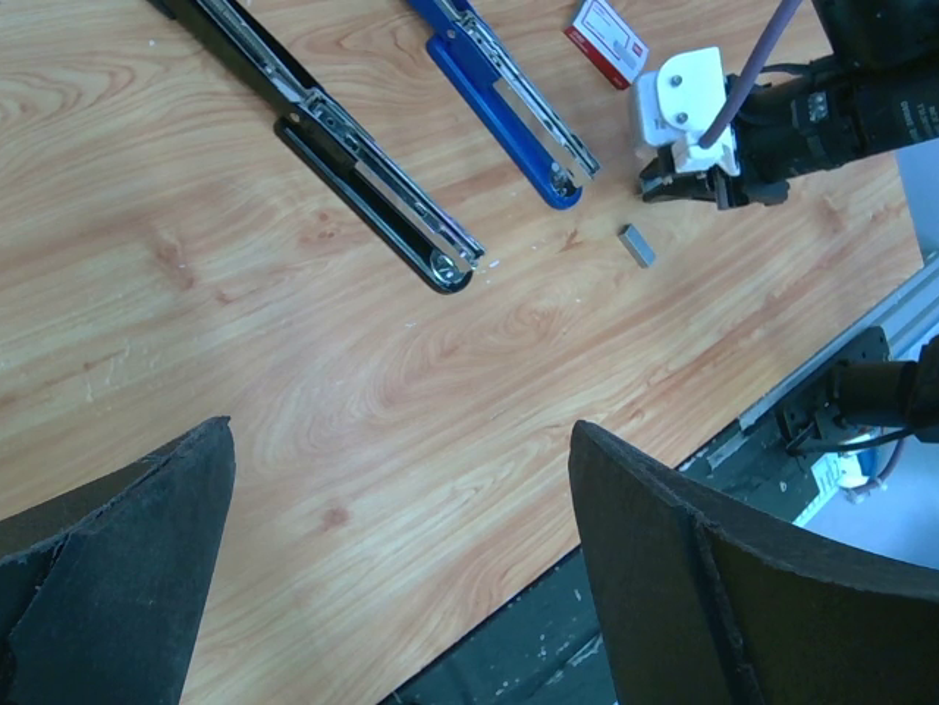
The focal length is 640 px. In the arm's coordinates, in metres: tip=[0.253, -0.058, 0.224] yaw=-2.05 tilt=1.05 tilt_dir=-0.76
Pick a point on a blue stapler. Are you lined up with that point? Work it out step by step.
Blue stapler: at (470, 55)
Spot straight below the gripper: (223, 421)
Error right in the image ≈ 0.141 m
Error up in the image ≈ 0.237 m
Image right, in the arm's axes = (cos(yaw), sin(yaw)) = (cos(-2.05), sin(-2.05)) = (-0.461, -0.887)
Image up, in the arm's axes = (-sin(yaw), cos(yaw)) = (0.887, -0.461)
Move = error right × image right + error up × image up = 0.141 × (-0.461, -0.887) + 0.237 × (0.887, -0.461) = (0.145, -0.234) m
New position = tip + move = (0.253, -0.058) + (0.145, -0.234) = (0.398, -0.292) m
Distance to move = √(0.145² + (-0.234)²) = 0.275 m
Lined up (within 0.02 m)? 0.275 ≥ 0.02, so no
